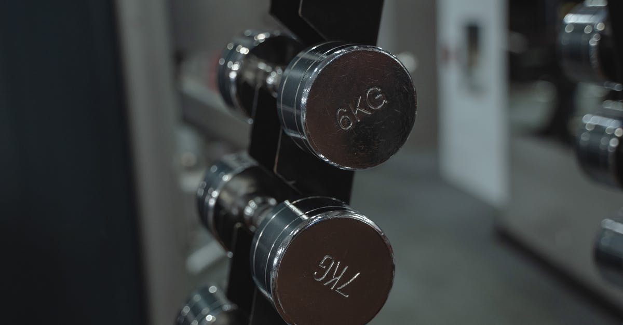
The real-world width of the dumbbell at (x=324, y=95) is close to 7.8 cm.
